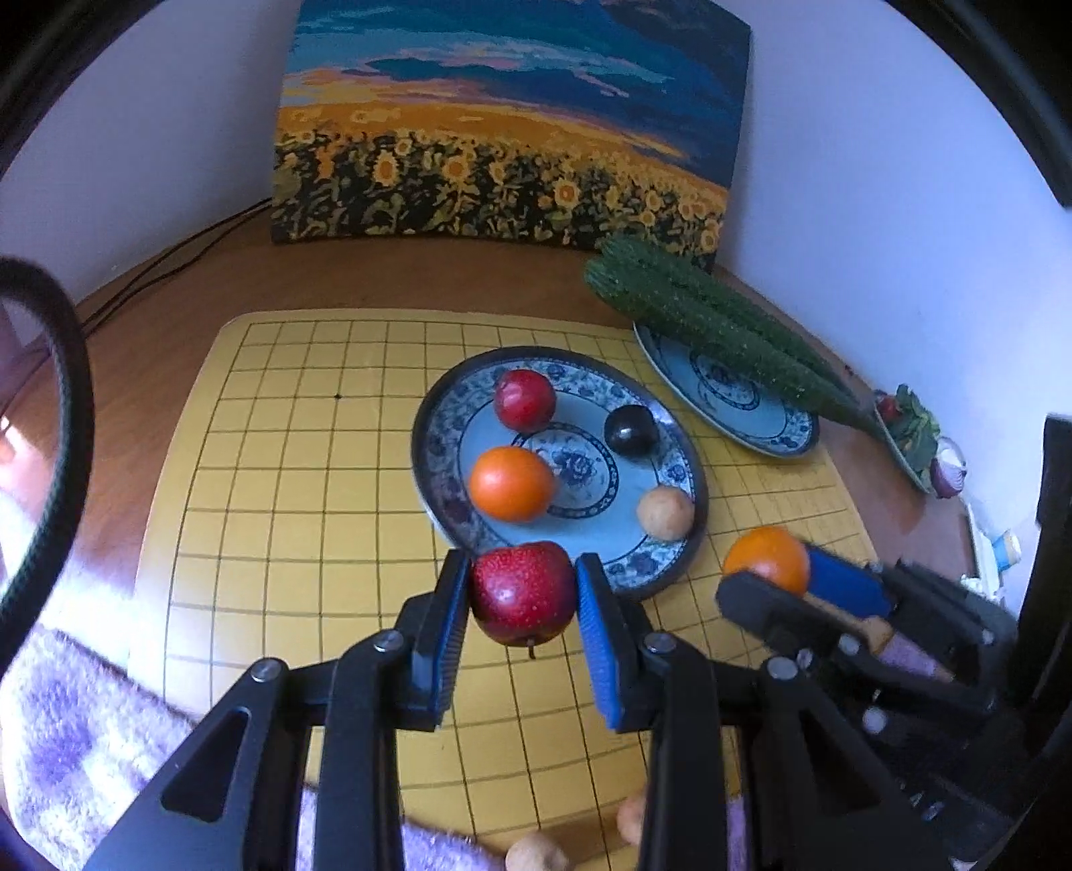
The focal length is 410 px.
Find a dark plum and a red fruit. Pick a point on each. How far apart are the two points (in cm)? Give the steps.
Dark plum: pixel (630, 431), depth ≈ 19.6 cm
Red fruit: pixel (524, 399), depth ≈ 18.6 cm
Difference across the image ≈ 5.4 cm
Depth difference = 19.6 - 18.6 = 1.0 cm
Distance = sqrt(difference across the image^2 + depth difference^2) = sqrt(5.4^2 + 1.0^2) = 5.5 cm
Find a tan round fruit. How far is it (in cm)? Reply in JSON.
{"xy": [665, 513], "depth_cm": 16.9}
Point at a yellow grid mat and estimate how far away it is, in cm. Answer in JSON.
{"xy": [282, 483], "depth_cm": 16.2}
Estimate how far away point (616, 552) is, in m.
0.176
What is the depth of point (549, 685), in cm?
14.0
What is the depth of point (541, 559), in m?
0.108
